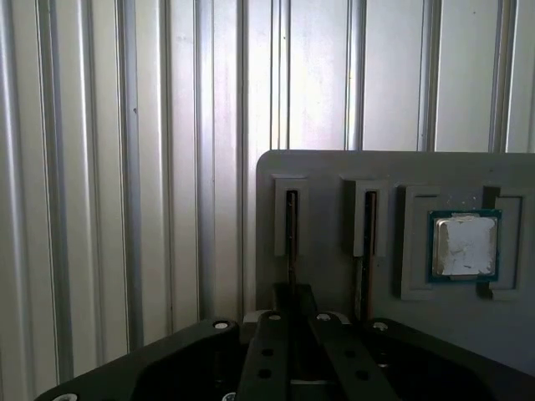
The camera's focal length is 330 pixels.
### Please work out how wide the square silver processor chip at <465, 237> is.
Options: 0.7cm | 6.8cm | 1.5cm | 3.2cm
3.2cm

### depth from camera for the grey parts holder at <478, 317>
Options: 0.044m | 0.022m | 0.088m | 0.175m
0.175m

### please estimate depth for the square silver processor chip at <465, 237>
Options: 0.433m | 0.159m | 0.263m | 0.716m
0.159m

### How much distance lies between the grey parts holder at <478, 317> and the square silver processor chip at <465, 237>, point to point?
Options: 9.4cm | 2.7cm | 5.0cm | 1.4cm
5.0cm

